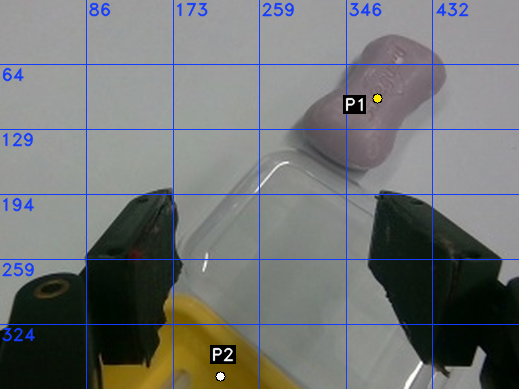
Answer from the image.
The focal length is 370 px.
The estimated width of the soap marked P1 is 40 millimetres.
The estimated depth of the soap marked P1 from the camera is 199 millimetres.
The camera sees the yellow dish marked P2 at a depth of 165 millimetres.
